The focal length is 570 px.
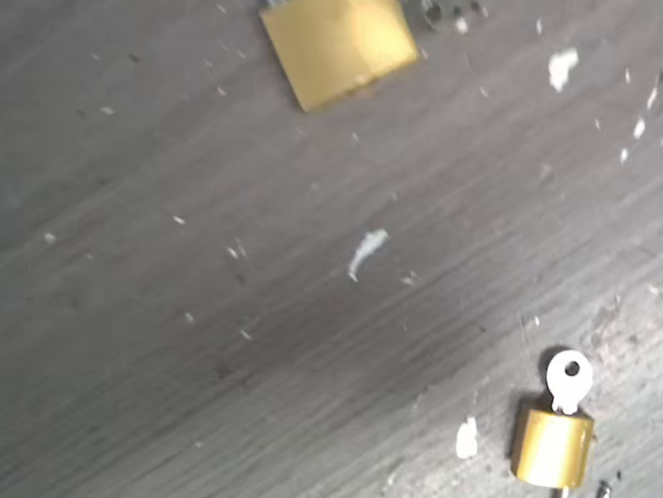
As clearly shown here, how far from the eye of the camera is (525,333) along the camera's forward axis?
16.2 centimetres

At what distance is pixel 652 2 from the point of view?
0.154m

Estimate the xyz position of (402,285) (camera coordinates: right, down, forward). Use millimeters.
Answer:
(22, 10, 165)

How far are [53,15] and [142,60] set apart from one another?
2.6cm

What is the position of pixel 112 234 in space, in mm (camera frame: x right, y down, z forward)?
(-60, -4, 173)

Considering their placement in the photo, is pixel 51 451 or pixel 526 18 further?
pixel 51 451

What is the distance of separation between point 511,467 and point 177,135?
13.1 cm

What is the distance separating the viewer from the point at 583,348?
0.161 m

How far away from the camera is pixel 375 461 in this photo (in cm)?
16.9

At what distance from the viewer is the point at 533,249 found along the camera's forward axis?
16.1cm

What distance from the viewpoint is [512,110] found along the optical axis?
0.160 meters

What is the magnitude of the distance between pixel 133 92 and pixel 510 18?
0.356 feet

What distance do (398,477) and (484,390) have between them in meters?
0.036

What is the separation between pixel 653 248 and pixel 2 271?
18.8cm

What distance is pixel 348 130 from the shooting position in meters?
0.165

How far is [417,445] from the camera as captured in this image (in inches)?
6.58

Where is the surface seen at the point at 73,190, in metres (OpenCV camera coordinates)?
(-0.070, -0.015, 0.174)

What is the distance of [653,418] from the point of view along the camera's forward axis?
0.159 meters
